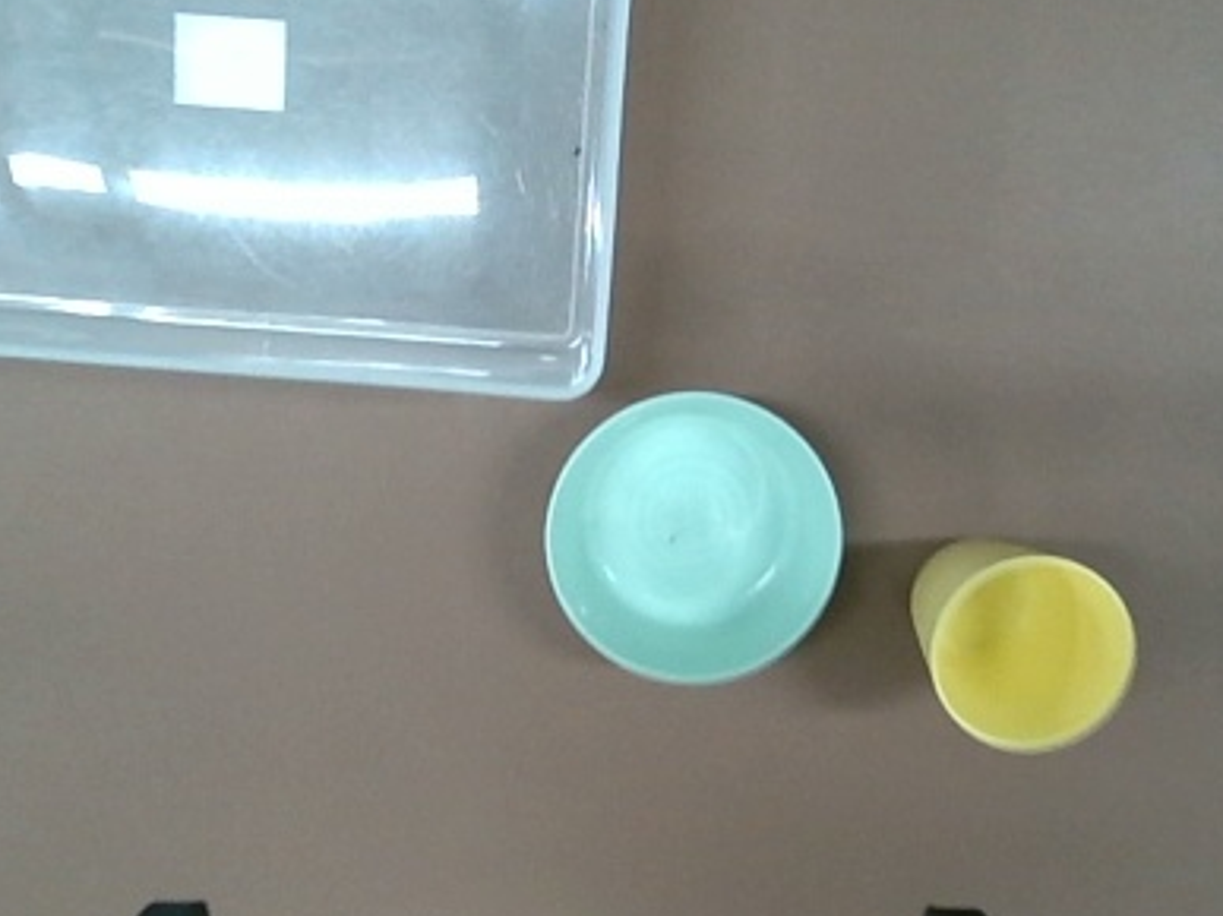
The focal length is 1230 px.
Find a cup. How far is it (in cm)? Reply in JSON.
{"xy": [1028, 639], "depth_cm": 52.6}
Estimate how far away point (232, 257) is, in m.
0.514
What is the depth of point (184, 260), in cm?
51.4
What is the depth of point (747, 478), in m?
0.530
